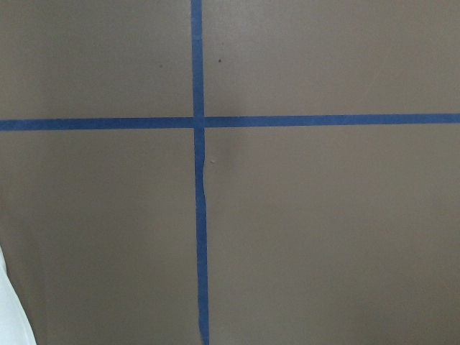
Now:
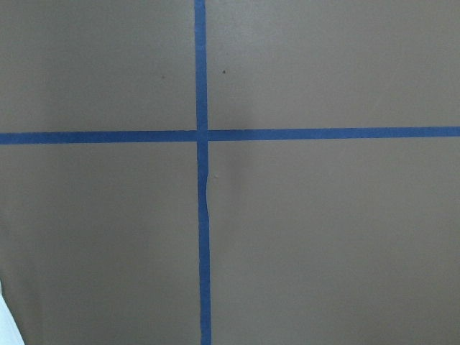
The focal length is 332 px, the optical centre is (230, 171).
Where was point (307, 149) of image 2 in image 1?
[300, 135]
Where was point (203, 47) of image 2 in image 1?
[199, 37]
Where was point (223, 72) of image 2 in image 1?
[219, 61]
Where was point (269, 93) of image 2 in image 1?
[263, 82]
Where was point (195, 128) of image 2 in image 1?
[191, 115]
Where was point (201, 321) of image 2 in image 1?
[199, 301]
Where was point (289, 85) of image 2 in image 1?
[282, 73]
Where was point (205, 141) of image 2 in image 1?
[201, 128]
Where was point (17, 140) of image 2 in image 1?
[19, 127]
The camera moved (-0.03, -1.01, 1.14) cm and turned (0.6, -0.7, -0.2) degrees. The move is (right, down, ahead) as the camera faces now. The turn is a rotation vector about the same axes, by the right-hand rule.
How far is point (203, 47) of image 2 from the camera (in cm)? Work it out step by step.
Match in image 1: (199, 37)
Lens distortion: small
Without the rotation = (199, 37) rotated by (-0.6, 0.7, 0.2) degrees = (204, 41)
Shift in y = 41 - 47 = -6 px, too small to triangulate
Estimated depth ~ 29.7 cm
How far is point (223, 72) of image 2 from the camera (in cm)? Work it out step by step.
Match in image 1: (219, 61)
Lens distortion: small
Without the rotation = (219, 61) rotated by (-0.6, 0.7, 0.2) degrees = (223, 65)
Shift in y = 65 - 72 = -7 px, too small to triangulate
Estimated depth ~ 30.0 cm
